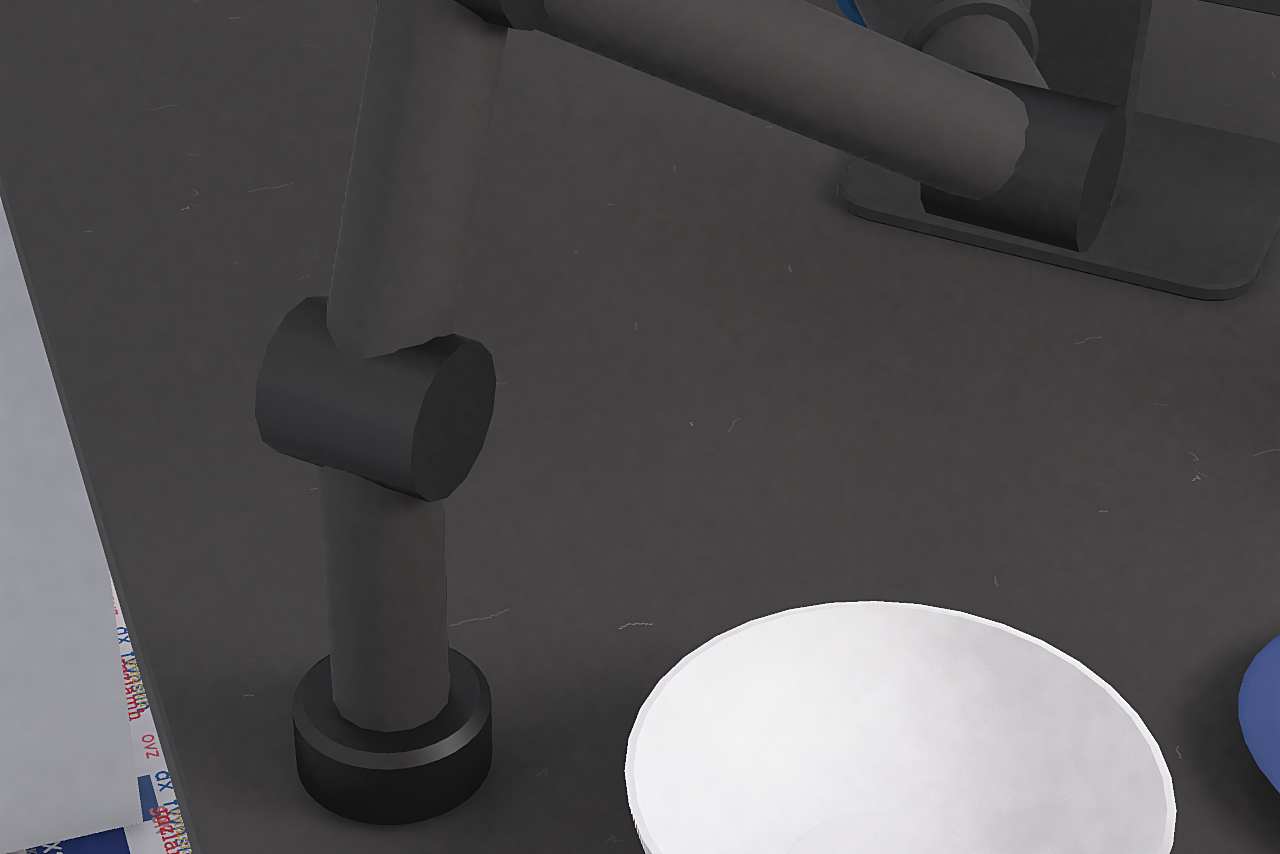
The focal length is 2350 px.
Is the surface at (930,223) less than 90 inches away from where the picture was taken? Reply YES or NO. YES
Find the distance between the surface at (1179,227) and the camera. roughly 47.2 inches
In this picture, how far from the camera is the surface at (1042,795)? roughly 33.2 inches
